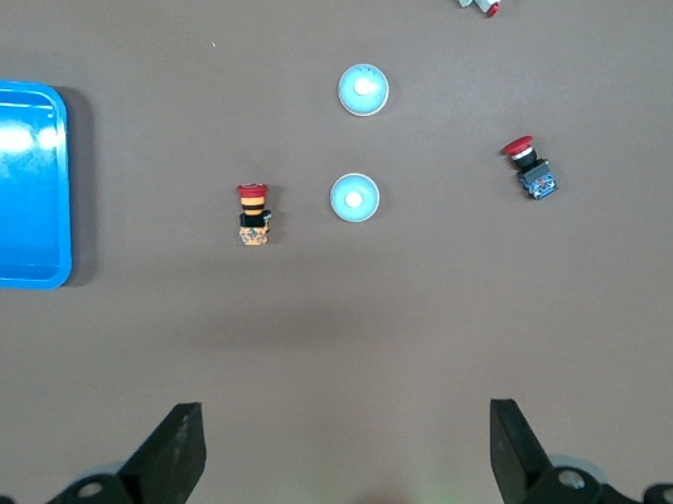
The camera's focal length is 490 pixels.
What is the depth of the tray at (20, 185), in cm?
62.6
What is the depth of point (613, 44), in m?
0.619
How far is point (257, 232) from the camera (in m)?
0.627
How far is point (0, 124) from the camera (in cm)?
63.1
